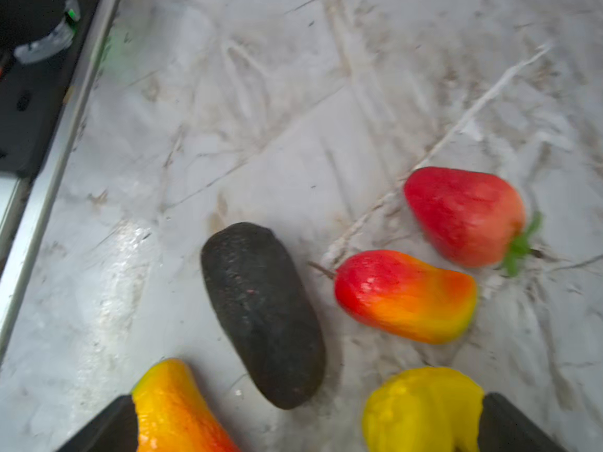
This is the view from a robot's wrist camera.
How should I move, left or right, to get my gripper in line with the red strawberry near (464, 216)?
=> Right
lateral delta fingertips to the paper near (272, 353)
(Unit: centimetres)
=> Not in this picture
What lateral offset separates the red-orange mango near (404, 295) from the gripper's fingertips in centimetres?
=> 5.4 centimeters right
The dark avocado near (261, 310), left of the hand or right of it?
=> Left
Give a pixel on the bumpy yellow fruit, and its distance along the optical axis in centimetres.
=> (423, 438), 15.4 centimeters
